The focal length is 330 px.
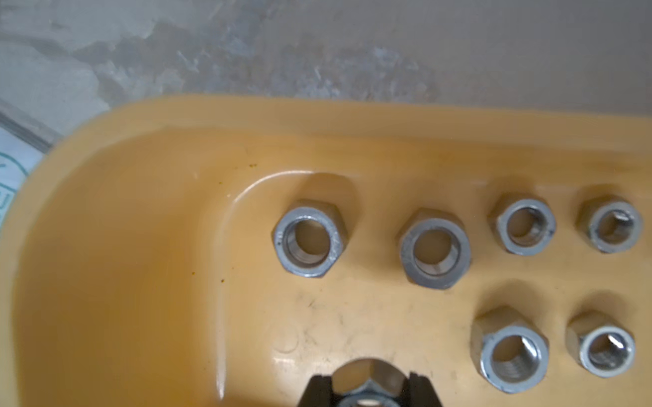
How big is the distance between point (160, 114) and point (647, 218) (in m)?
0.150

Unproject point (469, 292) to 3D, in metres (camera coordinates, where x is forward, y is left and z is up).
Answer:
(0.123, -0.056, -0.032)

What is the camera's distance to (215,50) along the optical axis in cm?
13.1

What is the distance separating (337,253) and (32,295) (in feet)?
0.253

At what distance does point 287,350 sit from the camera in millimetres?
142

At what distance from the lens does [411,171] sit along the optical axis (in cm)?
11.8

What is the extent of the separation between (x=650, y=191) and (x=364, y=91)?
10.6 cm

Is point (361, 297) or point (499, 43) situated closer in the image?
point (499, 43)

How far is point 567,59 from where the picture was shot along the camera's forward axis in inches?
4.17

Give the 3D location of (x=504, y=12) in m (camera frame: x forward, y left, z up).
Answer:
(0.108, -0.061, 0.061)

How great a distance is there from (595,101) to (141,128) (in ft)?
0.442

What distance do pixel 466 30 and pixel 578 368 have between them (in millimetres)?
127

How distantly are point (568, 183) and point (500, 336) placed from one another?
0.056 metres

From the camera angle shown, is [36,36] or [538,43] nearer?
[538,43]

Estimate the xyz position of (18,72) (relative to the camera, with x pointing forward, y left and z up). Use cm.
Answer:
(14.8, 11.8, 4.8)

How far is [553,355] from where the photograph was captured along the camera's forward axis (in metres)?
0.120

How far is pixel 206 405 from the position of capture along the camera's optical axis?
14.8 cm

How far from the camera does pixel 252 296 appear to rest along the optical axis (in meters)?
0.141

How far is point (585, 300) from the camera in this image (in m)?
0.114

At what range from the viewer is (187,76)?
0.443 ft
